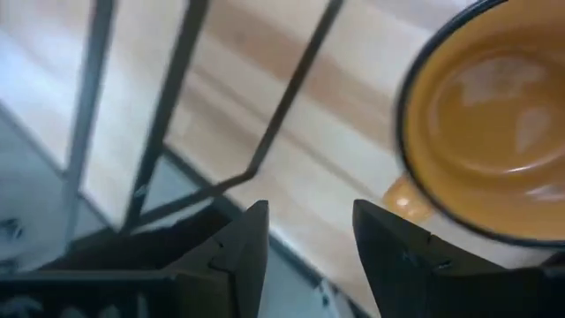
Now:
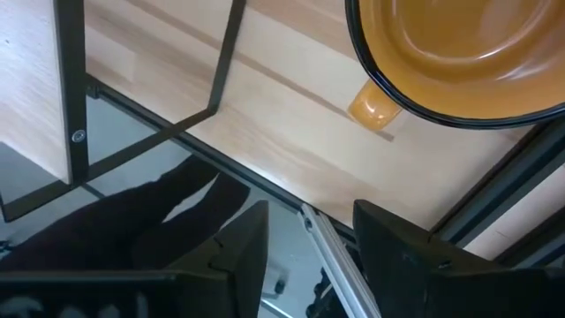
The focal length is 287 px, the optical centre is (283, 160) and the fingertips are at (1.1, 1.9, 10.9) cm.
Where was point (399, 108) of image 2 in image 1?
[432, 209]
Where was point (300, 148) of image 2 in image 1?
[327, 222]
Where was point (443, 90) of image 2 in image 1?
[473, 200]
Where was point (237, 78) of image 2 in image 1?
[277, 149]
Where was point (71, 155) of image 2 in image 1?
[130, 207]
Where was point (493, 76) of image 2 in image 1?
[518, 191]
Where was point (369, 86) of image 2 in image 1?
[403, 182]
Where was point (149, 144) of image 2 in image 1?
[190, 200]
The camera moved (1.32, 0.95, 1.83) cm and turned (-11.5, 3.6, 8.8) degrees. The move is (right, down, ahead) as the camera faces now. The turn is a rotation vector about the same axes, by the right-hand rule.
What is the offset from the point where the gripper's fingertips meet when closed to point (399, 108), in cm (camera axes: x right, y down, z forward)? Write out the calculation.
In image 1: (432, 209)
Lens distortion: small
Without the rotation = (432, 209) rotated by (11.5, -3.6, -8.8) degrees = (410, 129)
Disparity in y = 129 - 108 = 21 px
Pixels from centre = 129 - 160 = -31 px
Depth = (focal length × move down - pixels from centre × move ahead) / disparity = (287 × 0.95 - (-31) × 1.83) / 21 = (272.65 - (-56.73)) / 21 = 329.38 / 21 = 15.7 cm
Right of the camera = (x - centre x) × depth / focal length = (399 - 283) × 15.7 / 287 = 6.3 cm
Down from the camera = (y - centre y) × depth / focal length = (108 - 160) × 15.7 / 287 = -2.8 cm
Offset = (right, down, depth) - fingertips = (6.3, -2.8, 15.7) - (1.1, 1.9, 10.9) = (5.2, -4.7, 4.8) cm
Between the fingers? no
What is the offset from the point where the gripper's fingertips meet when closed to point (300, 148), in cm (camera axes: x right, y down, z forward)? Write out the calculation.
In image 1: (327, 222)
Lens distortion: small
Without the rotation = (327, 222) rotated by (11.5, -3.6, -8.8) degrees = (312, 158)
Disparity in x = 312 - 300 = 12 px
Pixels from centre = 312 - 283 = 29 px
Depth = (focal length × move right - pixels from centre × move ahead) / disparity = (287 × 1.32 - 29 × 1.83) / 12 = (378.84 - 53.07) / 12 = 325.77 / 12 = 27.1 cm
Right of the camera = (x - centre x) × depth / focal length = (300 - 283) × 27.1 / 287 = 1.6 cm
Down from the camera = (y - centre y) × depth / focal length = (148 - 160) × 27.1 / 287 = -1.1 cm
Offset = (right, down, depth) - fingertips = (1.6, -1.1, 27.1) - (1.1, 1.9, 10.9) = (0.5, -3.0, 16.2) cm
Between the fingers? no
